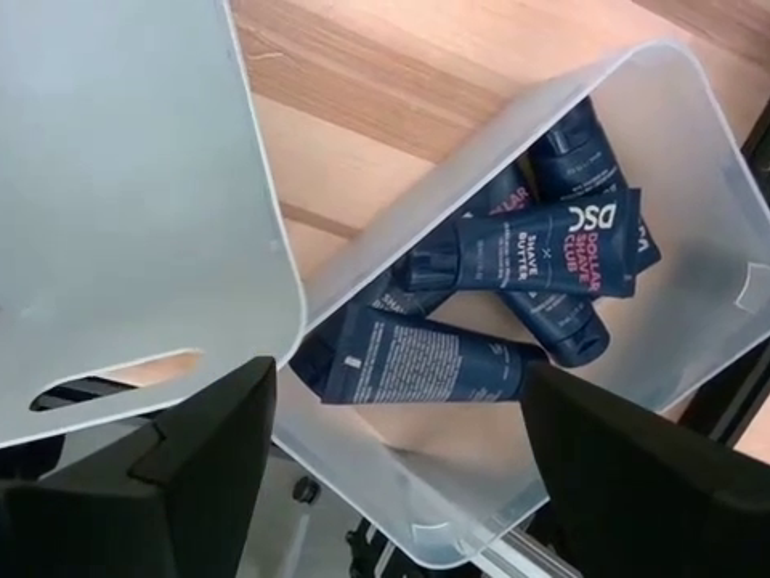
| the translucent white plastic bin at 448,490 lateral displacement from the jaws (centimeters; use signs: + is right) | +3.8 |
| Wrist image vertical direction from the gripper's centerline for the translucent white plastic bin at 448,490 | down |
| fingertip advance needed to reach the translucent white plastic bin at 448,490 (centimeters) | 11.3 |
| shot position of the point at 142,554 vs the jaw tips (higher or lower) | lower |
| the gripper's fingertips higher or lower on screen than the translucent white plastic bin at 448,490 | higher |
